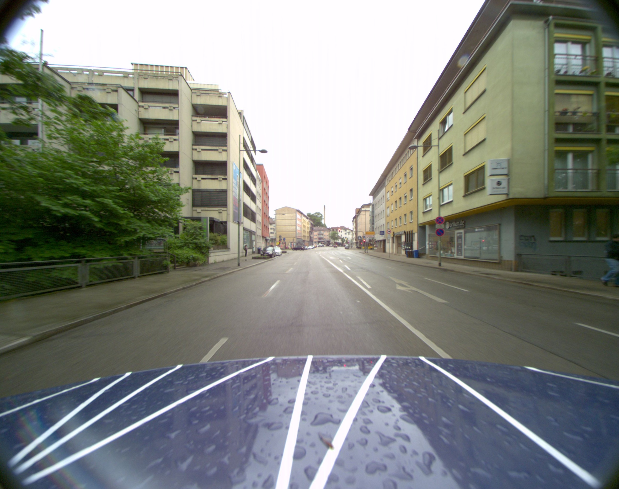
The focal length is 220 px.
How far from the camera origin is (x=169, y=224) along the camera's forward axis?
511 inches

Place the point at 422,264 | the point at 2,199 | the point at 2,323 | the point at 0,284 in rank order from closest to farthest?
1. the point at 2,323
2. the point at 0,284
3. the point at 2,199
4. the point at 422,264

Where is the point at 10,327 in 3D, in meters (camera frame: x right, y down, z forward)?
(-6.01, 1.61, 4.36)

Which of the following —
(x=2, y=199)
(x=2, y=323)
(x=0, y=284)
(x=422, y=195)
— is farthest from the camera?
(x=422, y=195)

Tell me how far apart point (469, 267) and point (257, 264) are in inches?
655

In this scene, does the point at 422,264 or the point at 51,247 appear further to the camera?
the point at 422,264

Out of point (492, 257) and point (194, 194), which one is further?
point (194, 194)

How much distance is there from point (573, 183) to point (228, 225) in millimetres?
25472

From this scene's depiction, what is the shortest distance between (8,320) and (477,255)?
816 inches

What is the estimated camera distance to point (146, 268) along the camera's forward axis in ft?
35.8

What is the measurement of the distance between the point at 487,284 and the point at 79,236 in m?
18.6

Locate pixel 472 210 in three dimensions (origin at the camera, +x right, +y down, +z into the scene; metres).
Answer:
(10.38, -2.32, 13.99)

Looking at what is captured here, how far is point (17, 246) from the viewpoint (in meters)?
8.73

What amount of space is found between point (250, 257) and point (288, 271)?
48.7 ft

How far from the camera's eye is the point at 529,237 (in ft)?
38.8

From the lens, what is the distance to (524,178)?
35.3 feet

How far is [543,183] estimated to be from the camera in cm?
1080

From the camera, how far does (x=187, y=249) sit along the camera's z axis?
16.0m

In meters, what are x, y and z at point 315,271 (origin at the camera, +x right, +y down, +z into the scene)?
(0.31, 1.55, 13.85)

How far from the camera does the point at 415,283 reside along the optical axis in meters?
9.42

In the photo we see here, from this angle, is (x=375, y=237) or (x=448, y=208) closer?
(x=448, y=208)

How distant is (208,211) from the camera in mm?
23123

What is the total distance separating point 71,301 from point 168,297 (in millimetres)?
2390
